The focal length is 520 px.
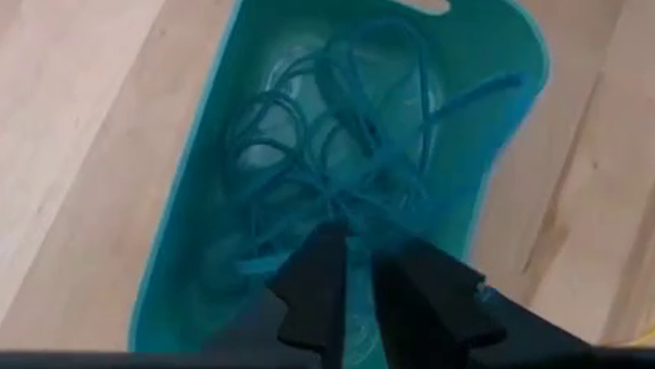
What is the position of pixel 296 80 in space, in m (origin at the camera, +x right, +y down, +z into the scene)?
(-0.013, -0.042, 0.207)

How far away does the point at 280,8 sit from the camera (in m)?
0.19

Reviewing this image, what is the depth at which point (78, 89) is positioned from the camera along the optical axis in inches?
7.57

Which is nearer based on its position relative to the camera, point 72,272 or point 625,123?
point 72,272

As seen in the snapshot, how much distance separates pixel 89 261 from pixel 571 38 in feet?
0.76

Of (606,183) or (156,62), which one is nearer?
(156,62)

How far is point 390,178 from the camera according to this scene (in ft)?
0.71

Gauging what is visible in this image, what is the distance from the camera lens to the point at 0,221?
18.6cm

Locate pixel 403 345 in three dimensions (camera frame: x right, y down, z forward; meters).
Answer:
(0.012, 0.025, 0.083)

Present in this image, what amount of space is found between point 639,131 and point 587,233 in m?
0.06

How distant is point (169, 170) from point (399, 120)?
0.10 m

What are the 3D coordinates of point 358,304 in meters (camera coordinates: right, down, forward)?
(0.012, 0.048, 0.211)

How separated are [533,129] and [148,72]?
6.64 inches

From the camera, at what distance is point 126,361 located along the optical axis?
0.04 metres

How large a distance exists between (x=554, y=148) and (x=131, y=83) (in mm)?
186

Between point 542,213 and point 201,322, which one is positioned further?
point 542,213

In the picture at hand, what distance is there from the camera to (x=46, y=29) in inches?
7.47

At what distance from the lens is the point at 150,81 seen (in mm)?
198

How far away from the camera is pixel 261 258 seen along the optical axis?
0.20 m

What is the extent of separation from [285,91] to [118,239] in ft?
0.28

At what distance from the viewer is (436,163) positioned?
0.704 feet
